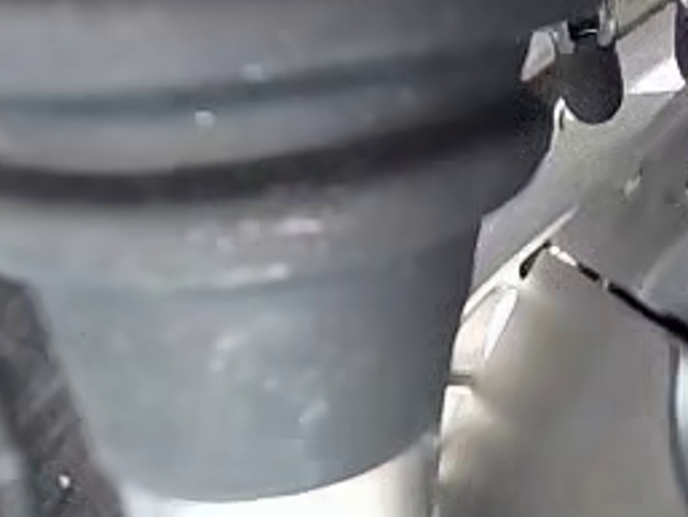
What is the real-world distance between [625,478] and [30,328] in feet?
2.306

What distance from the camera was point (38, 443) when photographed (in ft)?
2.420

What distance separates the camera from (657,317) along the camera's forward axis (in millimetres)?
75

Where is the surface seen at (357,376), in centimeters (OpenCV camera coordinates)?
(0.1, 0.8, 5.4)

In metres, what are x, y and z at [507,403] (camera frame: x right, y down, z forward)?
(0.015, 0.013, 0.071)

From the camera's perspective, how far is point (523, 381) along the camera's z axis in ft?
0.237

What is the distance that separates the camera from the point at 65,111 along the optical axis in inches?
1.92

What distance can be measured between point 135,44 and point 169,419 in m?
0.023

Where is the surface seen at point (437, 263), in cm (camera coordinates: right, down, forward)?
(0.6, 0.0, 5.2)

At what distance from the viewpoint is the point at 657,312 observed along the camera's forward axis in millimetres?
75

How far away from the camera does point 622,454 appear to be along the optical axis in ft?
0.200

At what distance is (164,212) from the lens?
4.9 centimetres

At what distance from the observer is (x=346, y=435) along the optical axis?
2.19 inches

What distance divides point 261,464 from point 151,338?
0.037 ft

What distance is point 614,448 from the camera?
6.1cm

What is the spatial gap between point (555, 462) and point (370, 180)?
0.030 metres

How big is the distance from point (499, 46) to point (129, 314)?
2.8cm
